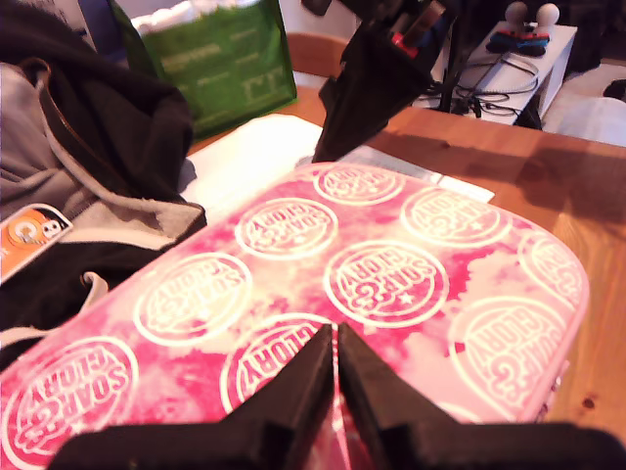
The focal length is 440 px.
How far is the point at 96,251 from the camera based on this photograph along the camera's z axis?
1.231ft

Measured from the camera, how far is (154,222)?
0.397 metres

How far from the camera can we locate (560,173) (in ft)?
1.382

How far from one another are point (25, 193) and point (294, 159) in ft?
0.820

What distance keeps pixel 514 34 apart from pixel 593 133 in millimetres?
462

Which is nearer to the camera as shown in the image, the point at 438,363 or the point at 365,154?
the point at 438,363

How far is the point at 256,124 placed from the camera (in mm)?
546

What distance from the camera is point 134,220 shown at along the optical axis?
40.3cm

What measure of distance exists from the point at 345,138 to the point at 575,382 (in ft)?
0.697

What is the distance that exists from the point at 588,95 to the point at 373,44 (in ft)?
7.006

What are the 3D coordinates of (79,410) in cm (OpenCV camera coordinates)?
(-9.1, 6.5, 16.9)

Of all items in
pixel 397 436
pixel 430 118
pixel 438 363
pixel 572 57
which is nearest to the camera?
pixel 397 436

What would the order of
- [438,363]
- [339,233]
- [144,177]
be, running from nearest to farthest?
[438,363]
[339,233]
[144,177]

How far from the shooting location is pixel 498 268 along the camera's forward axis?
200 mm

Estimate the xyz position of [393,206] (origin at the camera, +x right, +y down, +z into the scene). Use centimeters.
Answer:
(4.1, -1.9, 24.5)

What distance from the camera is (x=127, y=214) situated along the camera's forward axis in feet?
1.329

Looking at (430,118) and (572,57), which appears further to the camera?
(572,57)

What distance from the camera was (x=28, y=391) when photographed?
178mm

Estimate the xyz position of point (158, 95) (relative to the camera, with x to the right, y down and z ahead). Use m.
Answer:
(-0.157, -0.141, 0.433)

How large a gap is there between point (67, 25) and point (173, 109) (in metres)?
0.180

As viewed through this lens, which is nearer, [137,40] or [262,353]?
[262,353]

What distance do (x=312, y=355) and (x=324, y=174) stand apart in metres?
0.184

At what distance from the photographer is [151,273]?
8.63 inches
